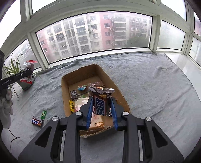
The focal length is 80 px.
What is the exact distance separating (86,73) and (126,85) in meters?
0.19

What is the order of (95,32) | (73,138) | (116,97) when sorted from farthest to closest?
(95,32) > (116,97) > (73,138)

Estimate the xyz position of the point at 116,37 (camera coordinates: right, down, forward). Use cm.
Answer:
(10.5, -28.1, 46.2)

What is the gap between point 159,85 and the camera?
28.5 cm

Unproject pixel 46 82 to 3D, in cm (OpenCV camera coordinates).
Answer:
(-33.0, 1.9, 39.0)

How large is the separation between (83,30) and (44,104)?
46.7 cm

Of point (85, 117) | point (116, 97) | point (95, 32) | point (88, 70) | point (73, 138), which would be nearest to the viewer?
point (73, 138)

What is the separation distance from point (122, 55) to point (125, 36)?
13.9cm

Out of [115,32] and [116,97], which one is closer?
[116,97]

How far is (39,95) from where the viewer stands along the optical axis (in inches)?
12.68

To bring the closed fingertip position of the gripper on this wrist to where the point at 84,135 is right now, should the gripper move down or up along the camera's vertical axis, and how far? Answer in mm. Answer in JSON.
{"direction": "down", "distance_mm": 96}

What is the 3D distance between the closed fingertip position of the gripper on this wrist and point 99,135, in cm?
14.7

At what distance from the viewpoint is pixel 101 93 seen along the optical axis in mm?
110

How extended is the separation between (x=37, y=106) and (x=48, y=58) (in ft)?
1.21

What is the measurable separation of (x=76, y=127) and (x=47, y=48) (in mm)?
575

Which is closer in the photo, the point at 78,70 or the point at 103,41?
the point at 78,70

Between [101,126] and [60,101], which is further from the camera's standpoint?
[60,101]

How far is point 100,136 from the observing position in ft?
0.61

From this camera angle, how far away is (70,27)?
36.8 centimetres

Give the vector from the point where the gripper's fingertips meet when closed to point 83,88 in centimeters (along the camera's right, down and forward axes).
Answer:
(-6.7, -0.2, 16.6)

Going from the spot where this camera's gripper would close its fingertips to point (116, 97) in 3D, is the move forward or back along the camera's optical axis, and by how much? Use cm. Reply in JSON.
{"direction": "forward", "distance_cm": 12.0}

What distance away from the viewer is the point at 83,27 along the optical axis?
385mm

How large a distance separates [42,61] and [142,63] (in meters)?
0.68

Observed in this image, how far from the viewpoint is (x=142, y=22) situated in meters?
0.38

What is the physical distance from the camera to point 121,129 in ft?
0.21

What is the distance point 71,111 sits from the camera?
23.4cm

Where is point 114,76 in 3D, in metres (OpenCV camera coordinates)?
(0.063, -0.014, 0.365)
